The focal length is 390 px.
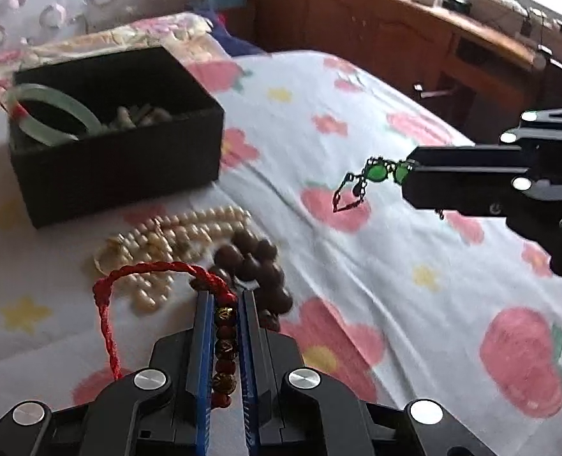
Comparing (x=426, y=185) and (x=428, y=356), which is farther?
(x=428, y=356)

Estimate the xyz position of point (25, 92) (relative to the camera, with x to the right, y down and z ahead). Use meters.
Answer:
(-0.168, -0.090, 0.209)

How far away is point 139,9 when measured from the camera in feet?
5.91

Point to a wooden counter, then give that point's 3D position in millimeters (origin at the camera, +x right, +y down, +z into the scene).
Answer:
[386,21], at (424, -765, 1298)

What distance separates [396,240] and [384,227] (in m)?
0.01

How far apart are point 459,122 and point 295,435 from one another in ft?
4.76

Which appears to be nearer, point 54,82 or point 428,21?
point 54,82

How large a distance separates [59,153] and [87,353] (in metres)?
0.10

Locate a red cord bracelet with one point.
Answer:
(104, 294)

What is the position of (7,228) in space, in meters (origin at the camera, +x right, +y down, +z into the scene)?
(-0.168, 0.002, 0.201)

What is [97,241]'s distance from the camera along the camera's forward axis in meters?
0.21

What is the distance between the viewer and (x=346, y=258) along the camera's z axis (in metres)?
0.23

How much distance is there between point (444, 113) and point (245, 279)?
1.18m

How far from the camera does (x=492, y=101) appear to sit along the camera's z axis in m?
1.12

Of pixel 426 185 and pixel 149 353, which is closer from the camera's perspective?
pixel 426 185

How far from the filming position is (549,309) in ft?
0.75

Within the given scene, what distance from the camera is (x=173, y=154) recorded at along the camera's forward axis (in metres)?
0.23

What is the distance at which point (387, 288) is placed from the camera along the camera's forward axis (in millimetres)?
223

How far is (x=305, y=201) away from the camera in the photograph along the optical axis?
266 mm
